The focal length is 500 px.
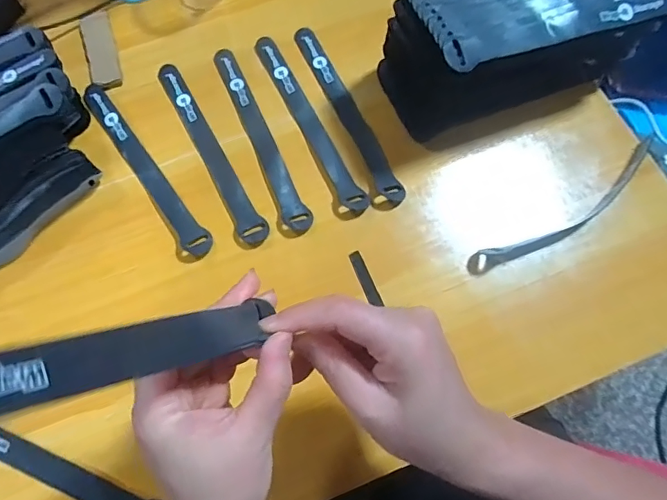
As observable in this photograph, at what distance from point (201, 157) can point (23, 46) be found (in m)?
0.193

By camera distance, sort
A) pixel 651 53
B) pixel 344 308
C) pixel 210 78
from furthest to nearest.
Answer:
pixel 651 53
pixel 210 78
pixel 344 308

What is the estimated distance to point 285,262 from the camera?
1.333 ft

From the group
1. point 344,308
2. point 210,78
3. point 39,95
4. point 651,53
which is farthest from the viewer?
point 651,53

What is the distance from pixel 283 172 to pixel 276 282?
10.1 centimetres

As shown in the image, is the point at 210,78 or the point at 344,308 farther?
the point at 210,78

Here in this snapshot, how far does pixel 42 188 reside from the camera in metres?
0.397

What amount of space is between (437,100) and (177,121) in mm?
232

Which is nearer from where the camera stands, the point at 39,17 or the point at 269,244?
the point at 269,244

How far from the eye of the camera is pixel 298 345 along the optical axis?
0.858ft

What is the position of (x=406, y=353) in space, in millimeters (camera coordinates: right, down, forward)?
(34, 49, 244)

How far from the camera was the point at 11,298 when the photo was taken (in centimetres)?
38.0

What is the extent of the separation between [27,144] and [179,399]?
11.70 inches

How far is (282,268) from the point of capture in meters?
0.405

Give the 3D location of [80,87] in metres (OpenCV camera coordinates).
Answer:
(-0.245, -0.157, 0.448)

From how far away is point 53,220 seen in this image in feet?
1.316

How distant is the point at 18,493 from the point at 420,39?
44.1cm

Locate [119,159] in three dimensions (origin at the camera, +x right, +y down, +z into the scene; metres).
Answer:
(-0.196, -0.082, 0.430)

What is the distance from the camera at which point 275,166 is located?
435 mm

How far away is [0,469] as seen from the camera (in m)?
0.341

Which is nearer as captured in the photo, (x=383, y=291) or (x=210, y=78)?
(x=383, y=291)

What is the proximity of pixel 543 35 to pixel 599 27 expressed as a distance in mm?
62

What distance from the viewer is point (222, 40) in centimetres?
47.9
